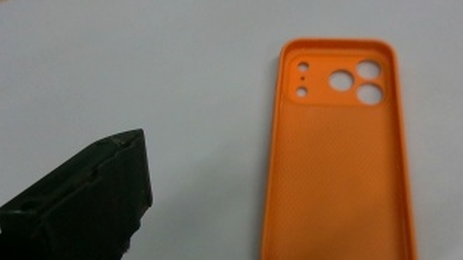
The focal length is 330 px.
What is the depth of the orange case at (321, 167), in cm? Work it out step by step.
Real size ~ 7.6 cm
Opposite edges: (270, 167), (406, 167)
Size in pixels = 406 - 270 = 136 px
Distance = focal length * real size / size in pixels = 330 * 7.6 / 136 = 18.4 cm
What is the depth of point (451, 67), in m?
0.220
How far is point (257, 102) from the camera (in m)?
0.214
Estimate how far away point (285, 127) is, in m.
0.201
